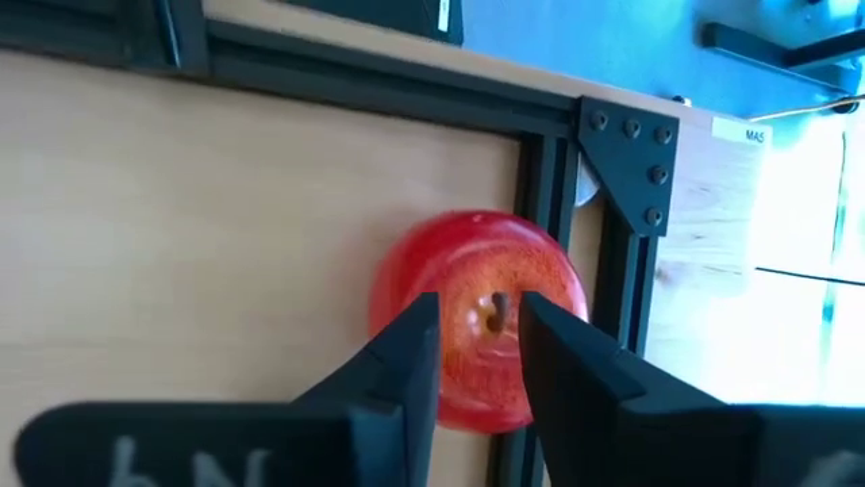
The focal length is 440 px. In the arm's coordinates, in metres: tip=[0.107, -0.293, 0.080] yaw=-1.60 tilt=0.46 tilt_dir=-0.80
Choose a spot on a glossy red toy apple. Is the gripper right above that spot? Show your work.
Glossy red toy apple: pixel (476, 256)
Spot straight below the gripper: (386, 278)
Gap right in the picture ≈ 0.016 m
Gap up in the picture ≈ 0.013 m
Picture right, in the arm's axes = (cos(yaw), sin(yaw)) = (cos(-1.60), sin(-1.60)) = (-0.029, -1.000)
Picture up, in the arm's axes = (-sin(yaw), cos(yaw)) = (1.000, -0.029)
Move = gap right · picture right + gap up · picture up = 0.016 · (-0.029, -1.000) + 0.013 · (1.000, -0.029) = (0.013, -0.016) m
Target = tip + move = (0.107, -0.293) + (0.013, -0.016) = (0.120, -0.309) m
Length of the move = √(0.013² + (-0.016)²) = 0.021 m
Lined up (within 0.02 m)? 0.021 ≥ 0.02, so no
